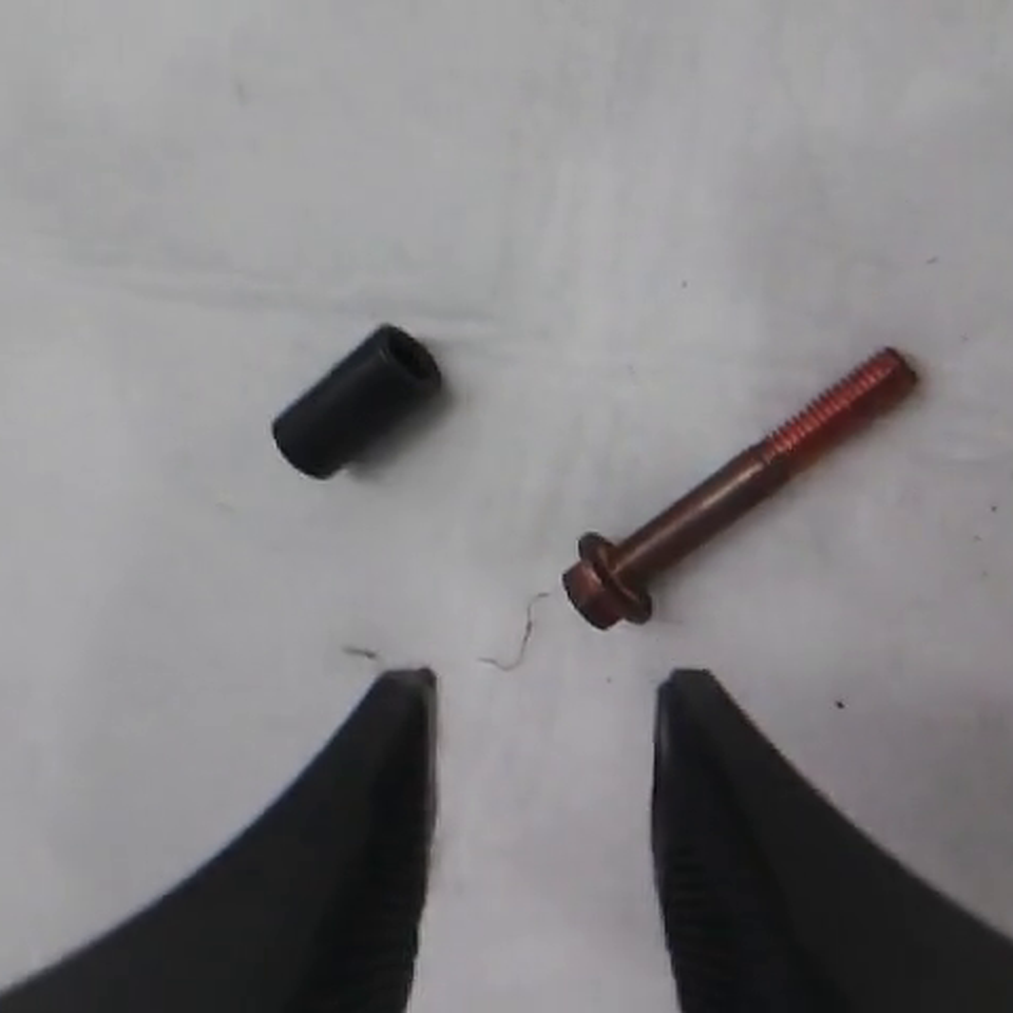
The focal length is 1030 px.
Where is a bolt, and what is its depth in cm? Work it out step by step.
Pixel: (606, 585)
Edges: (579, 609), (871, 357)
Span in pixels = √((871 - 579)² + (609 - 357)²) = 386 px
Actual span ≈ 6.9 cm
Depth = focal length × actual span / span in pixels = 1030 × 6.9 / 386 = 18.4 cm
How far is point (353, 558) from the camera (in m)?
0.219
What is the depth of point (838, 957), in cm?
6.6
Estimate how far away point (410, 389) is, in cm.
19.8
